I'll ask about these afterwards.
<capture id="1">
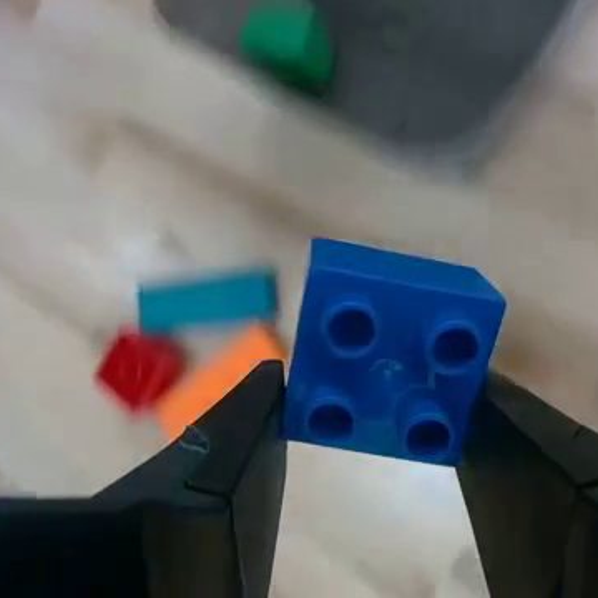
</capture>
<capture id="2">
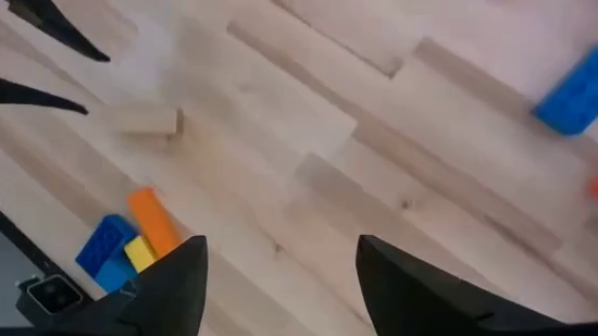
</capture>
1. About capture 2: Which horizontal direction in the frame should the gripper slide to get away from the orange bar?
right
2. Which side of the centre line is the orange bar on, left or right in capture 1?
left
